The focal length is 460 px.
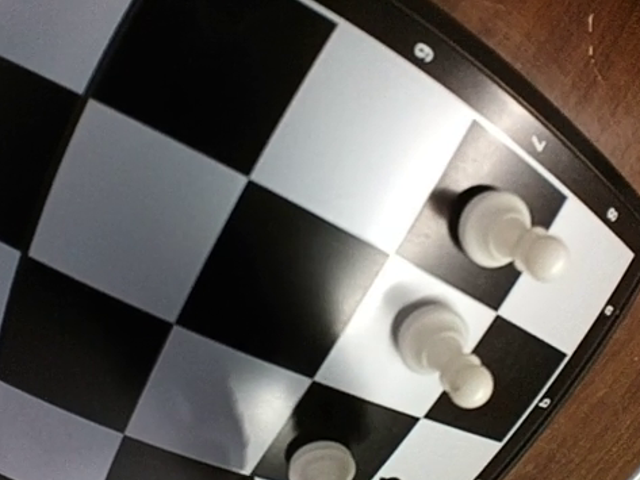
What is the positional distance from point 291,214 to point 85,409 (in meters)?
0.061

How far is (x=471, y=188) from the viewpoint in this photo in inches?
3.45

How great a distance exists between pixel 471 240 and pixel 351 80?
3.9cm

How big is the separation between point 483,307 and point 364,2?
0.068 meters

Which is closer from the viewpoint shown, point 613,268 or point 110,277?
point 110,277

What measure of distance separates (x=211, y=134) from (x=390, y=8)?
0.039 meters

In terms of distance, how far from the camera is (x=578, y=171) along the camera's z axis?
0.092 meters

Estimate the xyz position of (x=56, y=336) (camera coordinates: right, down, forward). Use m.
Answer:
(-0.053, 0.019, 0.079)

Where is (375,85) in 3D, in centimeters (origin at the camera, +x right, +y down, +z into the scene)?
(1.0, -2.8, 7.8)

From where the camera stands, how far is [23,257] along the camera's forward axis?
0.241 feet

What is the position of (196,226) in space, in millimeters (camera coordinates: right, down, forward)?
(-22, -2, 79)

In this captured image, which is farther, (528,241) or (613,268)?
(613,268)

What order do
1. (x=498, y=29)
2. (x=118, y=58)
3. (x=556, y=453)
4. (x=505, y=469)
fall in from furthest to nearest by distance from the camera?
(x=556, y=453), (x=505, y=469), (x=498, y=29), (x=118, y=58)

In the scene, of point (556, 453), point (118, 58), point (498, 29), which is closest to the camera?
point (118, 58)

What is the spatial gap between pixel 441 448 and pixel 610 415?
96 millimetres

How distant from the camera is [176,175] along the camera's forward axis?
76mm

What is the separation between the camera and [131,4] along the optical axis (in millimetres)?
66

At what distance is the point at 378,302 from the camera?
0.091 meters

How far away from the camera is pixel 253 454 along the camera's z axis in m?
0.097

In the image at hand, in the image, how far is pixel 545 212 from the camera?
0.093 metres

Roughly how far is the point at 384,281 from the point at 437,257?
1.2 centimetres

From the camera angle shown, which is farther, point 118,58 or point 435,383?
point 435,383

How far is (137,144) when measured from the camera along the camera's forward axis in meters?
0.073
